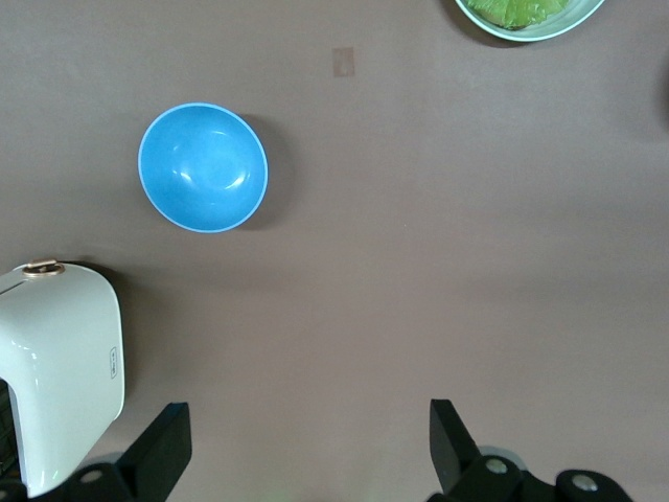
**Question:** Let me know the depth of the blue bowl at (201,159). I need it in cm.
**Answer:** 46.6 centimetres

**Question:** vertical offset of the blue bowl from the tool axis in the tool frame? I need it in cm.
**Answer:** 14.6 centimetres up

**Question:** Is the blue bowl positioned to the left or right of the gripper in this frame?
**Answer:** left

